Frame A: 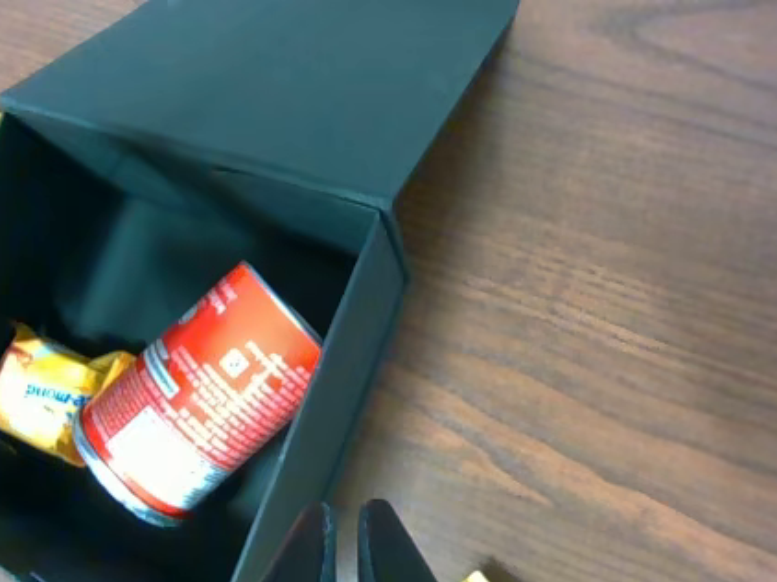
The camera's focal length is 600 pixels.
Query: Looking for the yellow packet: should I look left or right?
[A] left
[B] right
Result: A
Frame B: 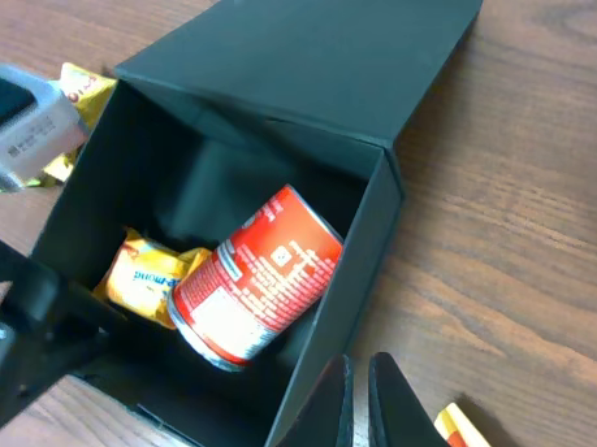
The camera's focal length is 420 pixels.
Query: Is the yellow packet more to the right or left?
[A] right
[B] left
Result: B
